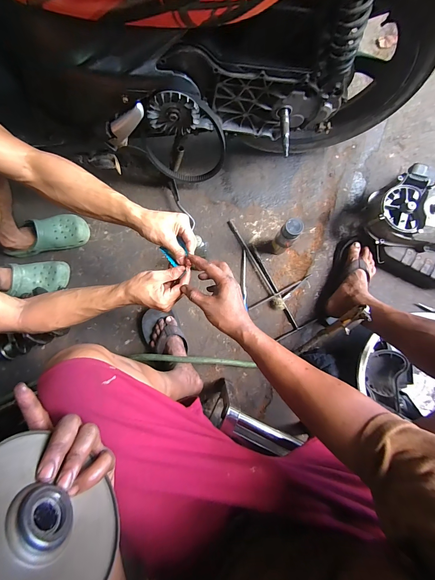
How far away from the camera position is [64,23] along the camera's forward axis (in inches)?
13.44

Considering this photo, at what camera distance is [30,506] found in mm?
206

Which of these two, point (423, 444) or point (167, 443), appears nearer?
point (423, 444)

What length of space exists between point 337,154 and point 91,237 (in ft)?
2.855

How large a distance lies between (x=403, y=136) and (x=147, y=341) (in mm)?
1105

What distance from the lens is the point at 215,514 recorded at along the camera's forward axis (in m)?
0.358

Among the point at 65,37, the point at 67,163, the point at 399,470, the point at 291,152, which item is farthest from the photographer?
the point at 291,152

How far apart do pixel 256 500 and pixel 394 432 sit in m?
0.181

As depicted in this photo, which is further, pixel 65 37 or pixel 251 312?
pixel 251 312

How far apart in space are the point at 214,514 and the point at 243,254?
25.18 inches

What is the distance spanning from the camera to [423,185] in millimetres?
738

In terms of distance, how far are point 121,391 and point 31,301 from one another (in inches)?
11.93

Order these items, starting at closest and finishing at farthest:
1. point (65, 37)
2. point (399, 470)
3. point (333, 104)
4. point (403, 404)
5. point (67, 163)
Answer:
point (399, 470) < point (65, 37) < point (67, 163) < point (333, 104) < point (403, 404)

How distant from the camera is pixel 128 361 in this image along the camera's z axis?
0.414 m

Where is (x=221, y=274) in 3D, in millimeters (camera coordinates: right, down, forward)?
(5, -26, 438)

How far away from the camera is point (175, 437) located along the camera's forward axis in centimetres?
33.9

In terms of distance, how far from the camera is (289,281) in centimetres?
84.5

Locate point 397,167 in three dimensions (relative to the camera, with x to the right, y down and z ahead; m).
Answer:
(0.607, -0.417, 0.908)

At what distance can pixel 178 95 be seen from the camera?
1.651 feet

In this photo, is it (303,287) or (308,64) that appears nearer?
(308,64)

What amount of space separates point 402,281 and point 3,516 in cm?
100.5

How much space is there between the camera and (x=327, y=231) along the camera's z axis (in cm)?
87.0

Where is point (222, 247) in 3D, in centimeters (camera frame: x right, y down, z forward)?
(1.5, -13.9, 85.0)
